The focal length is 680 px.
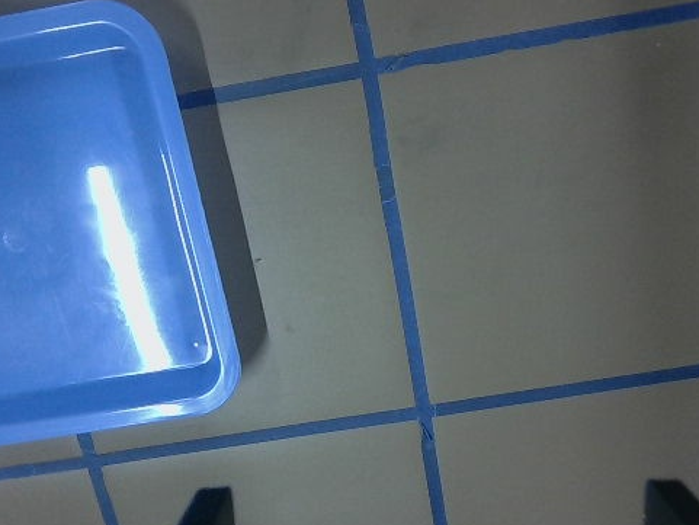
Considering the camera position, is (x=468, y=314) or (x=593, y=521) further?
(x=593, y=521)

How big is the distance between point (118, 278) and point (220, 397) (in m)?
0.106

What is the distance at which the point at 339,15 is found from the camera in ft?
1.353

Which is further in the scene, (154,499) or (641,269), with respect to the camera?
(154,499)

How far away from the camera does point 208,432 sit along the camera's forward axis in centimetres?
49.7

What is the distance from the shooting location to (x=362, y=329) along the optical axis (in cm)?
46.8

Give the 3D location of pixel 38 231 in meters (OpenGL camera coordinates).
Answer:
(-0.206, 0.020, -0.459)

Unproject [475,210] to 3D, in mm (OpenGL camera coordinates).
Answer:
(83, 35, -441)

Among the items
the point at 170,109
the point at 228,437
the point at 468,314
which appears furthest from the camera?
the point at 228,437

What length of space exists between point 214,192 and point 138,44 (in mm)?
101

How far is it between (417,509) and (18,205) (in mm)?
353

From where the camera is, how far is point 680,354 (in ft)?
1.516

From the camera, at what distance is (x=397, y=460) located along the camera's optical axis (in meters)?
0.495

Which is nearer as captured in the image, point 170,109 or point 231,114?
point 170,109

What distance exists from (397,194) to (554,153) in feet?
0.343

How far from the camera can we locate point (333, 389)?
0.482 m

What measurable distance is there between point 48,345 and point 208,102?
205mm

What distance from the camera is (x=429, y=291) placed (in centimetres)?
45.8

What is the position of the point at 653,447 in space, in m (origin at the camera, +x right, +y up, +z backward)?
(0.222, -0.135, -0.483)

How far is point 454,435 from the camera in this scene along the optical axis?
48.8cm

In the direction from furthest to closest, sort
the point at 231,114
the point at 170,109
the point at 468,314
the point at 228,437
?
the point at 228,437
the point at 468,314
the point at 231,114
the point at 170,109

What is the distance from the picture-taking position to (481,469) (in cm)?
49.4

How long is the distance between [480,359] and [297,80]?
0.740 ft
